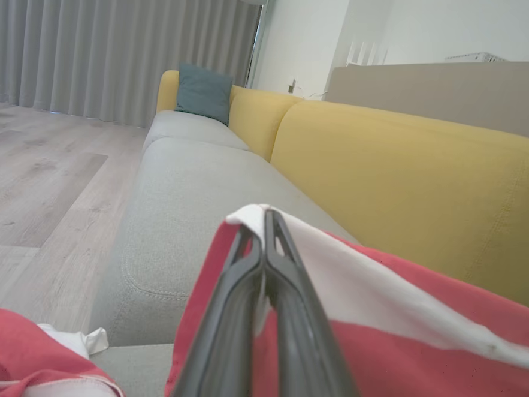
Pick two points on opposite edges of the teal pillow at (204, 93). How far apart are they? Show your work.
Physical size ~ 44.1 cm
Edge pixels: (178, 86), (229, 100)
Size in pixels = sqrt((229 - 178)**2 + (100 - 86)**2) = 53 px
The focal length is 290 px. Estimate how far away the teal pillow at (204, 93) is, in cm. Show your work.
Distance = focal length * physical size / size in pixels = 290 * 44.1 / 53 = 241.3 cm
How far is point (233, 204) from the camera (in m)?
0.693
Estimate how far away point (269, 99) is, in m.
1.727
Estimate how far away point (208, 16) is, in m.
3.178
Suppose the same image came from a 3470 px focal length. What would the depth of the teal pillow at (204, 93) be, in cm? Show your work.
Distance = focal length * physical size / size in pixels = 3470 * 44.1 / 53 = 2887.3 cm
